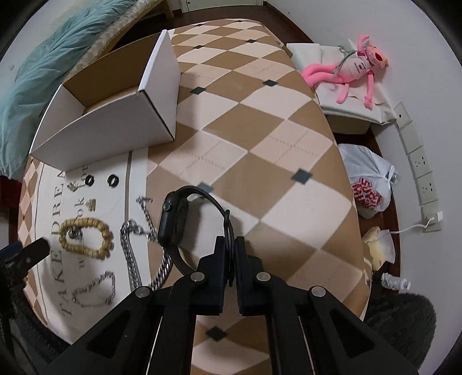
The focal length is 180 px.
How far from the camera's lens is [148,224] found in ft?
0.467

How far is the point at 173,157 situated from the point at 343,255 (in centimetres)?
16.9

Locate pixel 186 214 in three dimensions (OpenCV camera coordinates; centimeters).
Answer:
(-3.3, 1.4, 13.3)

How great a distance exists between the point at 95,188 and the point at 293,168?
20.3cm

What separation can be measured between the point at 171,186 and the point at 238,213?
0.062 metres

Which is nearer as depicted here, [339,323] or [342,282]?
[339,323]

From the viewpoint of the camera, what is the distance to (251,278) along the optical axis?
0.228ft

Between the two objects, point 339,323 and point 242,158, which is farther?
point 242,158

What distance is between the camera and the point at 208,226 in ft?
0.455

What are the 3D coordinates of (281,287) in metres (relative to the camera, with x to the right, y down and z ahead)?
(0.021, 0.036, 0.062)

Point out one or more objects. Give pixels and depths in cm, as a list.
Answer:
- pink plush toy (349, 69): 41.5 cm
- black watch (173, 222): 11.1 cm
- checkered cloth (260, 130): 15.6 cm
- plastic bag (366, 182): 40.7 cm

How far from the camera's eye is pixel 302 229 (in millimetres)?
127

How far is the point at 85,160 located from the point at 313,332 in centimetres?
24.6

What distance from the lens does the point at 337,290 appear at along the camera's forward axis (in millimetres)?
106

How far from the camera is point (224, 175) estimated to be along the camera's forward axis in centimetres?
14.8

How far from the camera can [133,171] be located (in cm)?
15.7

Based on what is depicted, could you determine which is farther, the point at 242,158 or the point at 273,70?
the point at 273,70

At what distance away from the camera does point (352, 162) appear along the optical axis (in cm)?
47.6
